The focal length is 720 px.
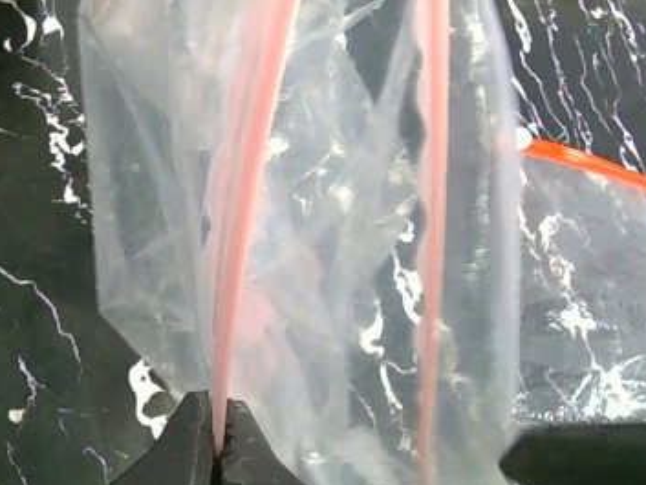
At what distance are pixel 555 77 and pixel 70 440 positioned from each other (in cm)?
44.2

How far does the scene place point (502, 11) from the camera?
545mm

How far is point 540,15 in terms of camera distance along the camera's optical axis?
573mm

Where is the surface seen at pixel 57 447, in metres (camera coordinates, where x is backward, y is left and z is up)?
(-0.267, 0.106, -0.081)

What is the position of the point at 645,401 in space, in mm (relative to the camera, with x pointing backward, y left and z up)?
(-508, -219, -110)

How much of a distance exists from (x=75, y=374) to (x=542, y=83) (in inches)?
16.00

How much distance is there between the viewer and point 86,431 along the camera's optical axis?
277 mm

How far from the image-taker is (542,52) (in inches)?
22.07

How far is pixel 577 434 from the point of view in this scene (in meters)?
0.12

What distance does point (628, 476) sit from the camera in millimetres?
118

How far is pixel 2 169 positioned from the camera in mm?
289

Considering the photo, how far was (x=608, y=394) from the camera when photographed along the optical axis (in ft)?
1.61

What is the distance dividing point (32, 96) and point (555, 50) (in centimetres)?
40.5

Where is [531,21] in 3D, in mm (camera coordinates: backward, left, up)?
(-564, -150, 160)

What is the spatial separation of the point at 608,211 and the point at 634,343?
0.10 m

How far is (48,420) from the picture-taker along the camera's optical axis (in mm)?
269
